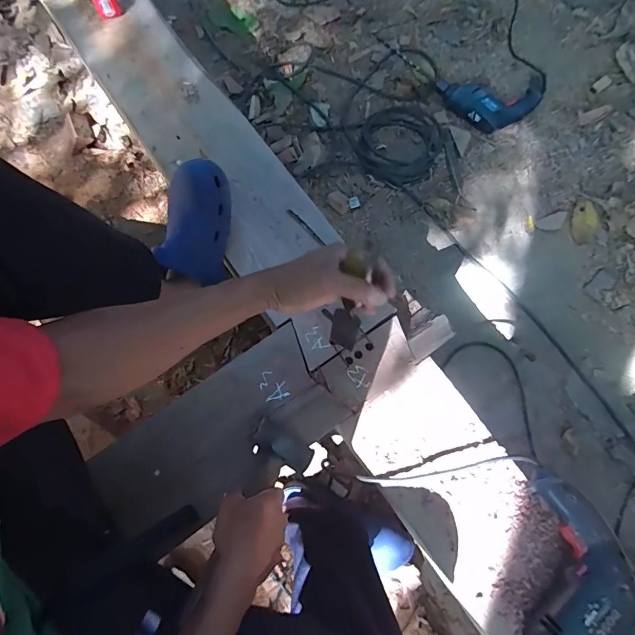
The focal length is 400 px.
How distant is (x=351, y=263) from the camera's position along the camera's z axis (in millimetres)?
406

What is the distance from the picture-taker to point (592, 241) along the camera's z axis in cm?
92.9

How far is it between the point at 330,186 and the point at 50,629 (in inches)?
35.25

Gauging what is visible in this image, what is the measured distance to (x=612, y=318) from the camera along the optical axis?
2.908 ft

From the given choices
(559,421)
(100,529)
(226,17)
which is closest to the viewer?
(100,529)

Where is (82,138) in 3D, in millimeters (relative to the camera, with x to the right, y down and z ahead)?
(-587, -448, 1000)

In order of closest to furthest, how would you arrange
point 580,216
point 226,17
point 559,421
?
point 559,421 → point 580,216 → point 226,17

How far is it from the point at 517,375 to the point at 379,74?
83.3cm

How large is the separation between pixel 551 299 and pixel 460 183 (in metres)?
0.34

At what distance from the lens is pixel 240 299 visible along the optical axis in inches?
16.11

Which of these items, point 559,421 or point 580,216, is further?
point 580,216

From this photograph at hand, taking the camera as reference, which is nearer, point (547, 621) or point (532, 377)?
point (547, 621)

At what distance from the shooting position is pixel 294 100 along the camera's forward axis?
102.2 cm

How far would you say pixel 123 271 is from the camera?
0.50 meters

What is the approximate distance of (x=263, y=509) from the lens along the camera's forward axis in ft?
1.48

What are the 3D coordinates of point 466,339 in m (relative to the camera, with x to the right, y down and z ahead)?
(0.324, 0.047, 0.867)

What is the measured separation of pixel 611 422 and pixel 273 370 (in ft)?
2.40

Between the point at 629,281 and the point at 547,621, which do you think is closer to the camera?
the point at 547,621

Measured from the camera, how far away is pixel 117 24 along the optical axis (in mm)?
751

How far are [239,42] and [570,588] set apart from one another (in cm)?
132.0

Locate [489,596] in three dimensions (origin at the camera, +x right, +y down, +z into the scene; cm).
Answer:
(22.3, 36.2, 51.7)

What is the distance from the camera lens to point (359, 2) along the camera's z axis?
109.2 centimetres

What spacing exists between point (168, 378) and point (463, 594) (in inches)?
25.50
